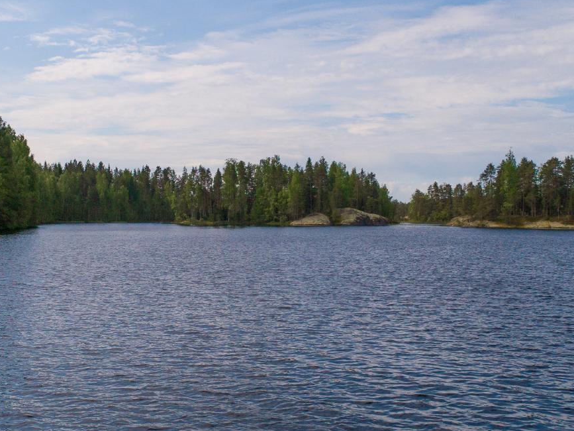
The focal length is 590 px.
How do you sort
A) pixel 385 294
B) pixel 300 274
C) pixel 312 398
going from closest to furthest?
1. pixel 312 398
2. pixel 385 294
3. pixel 300 274

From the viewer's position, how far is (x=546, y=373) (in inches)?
1159

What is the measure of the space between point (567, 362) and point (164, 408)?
21.1 meters

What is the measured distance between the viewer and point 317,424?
20829 mm

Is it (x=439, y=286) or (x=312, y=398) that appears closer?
(x=312, y=398)

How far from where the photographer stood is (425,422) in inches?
857

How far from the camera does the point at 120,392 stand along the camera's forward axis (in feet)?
75.4

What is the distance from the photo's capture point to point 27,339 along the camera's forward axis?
3125cm

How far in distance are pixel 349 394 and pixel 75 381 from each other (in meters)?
11.5

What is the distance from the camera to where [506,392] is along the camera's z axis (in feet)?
85.4

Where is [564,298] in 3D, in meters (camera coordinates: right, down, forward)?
(23.34, 7.25, 54.47)

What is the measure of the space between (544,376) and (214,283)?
3572 centimetres

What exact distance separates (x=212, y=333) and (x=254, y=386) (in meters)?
10.5

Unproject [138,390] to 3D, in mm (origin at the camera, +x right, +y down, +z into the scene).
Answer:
(-6025, 7142, 23297)

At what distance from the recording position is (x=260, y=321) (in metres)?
39.5

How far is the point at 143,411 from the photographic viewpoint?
20.9 meters

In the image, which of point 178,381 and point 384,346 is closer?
point 178,381

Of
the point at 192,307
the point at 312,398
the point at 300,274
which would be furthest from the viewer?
the point at 300,274

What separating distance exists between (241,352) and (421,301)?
2375 cm

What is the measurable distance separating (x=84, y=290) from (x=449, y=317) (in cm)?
3019

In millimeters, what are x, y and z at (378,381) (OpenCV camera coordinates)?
(3882, 7287, 26505)

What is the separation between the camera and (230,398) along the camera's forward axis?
23033mm

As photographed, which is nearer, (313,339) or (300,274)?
(313,339)
